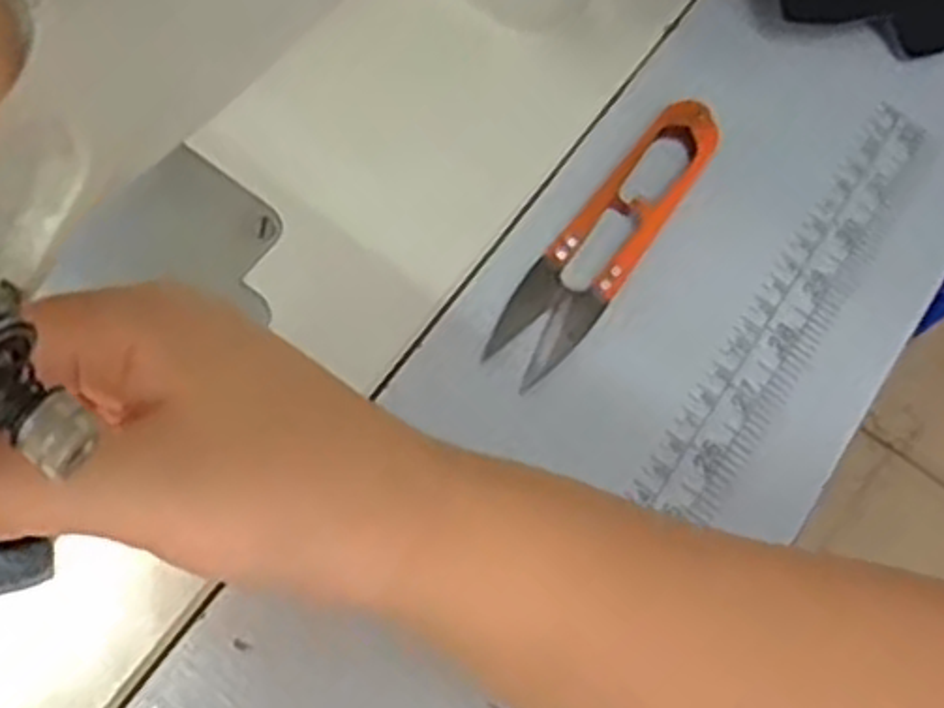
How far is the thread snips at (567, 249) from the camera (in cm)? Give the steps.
Edge pixels: (689, 99), (487, 360)
Actual span ≈ 10.5 cm
Apparent span = sqrt((689 - 487)^2 + (360 - 99)^2) = 330 px
Focal length ≈ 1110 px
Distance = focal length * actual span / apparent span = 1110 * 10.5 / 330 = 35.3 cm
